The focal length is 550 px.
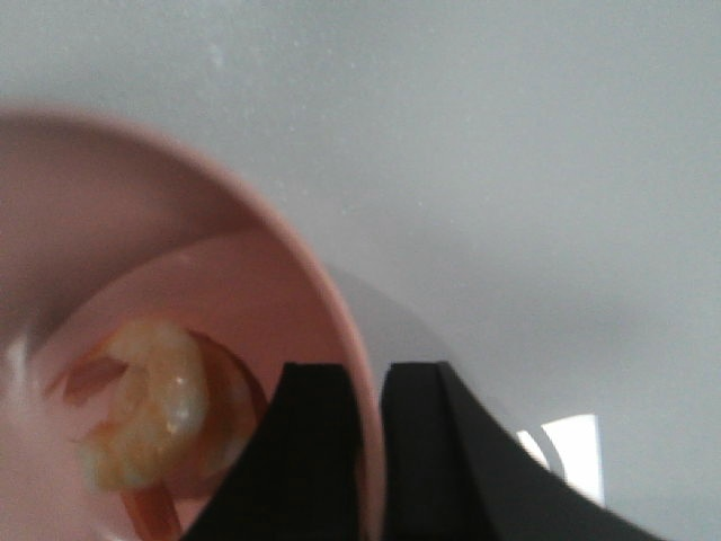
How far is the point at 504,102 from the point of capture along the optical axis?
0.14 metres

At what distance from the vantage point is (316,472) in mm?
82

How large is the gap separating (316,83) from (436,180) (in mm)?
41

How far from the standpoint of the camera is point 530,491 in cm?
7.2

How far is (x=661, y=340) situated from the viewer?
0.14 meters

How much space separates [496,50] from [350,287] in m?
0.07

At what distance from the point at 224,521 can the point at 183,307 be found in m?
0.09

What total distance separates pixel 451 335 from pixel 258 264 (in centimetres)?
5.4

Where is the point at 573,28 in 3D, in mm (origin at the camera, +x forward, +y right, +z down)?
(141, 54, -58)

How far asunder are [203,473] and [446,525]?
0.309 ft

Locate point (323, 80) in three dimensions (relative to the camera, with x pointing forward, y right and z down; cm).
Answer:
(14.9, -0.9, -4.7)

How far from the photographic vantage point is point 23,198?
5.03 inches

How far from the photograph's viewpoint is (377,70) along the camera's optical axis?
0.482ft

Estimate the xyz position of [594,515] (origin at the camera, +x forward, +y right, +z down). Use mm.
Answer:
(68, 29, 31)

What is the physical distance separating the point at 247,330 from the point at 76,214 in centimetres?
5.0

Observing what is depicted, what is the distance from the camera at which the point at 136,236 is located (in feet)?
0.47

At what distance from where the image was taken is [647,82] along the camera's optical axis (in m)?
0.14

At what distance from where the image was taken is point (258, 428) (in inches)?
3.59
